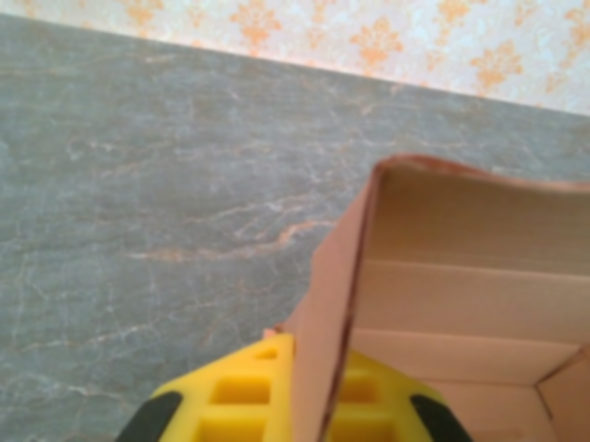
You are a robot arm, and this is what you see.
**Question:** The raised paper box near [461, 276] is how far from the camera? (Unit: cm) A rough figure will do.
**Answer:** About 10 centimetres.

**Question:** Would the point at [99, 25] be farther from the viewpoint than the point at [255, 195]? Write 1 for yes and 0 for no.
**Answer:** 1

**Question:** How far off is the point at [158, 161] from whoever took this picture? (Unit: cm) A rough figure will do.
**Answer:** About 29 centimetres.

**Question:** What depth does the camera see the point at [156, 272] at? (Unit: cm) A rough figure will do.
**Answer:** About 22 centimetres.

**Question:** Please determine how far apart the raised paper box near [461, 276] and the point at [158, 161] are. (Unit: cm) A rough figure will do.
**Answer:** About 25 centimetres.

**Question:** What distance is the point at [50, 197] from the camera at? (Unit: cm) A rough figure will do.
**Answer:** About 25 centimetres.

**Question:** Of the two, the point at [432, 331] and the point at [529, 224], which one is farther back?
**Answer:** The point at [432, 331].

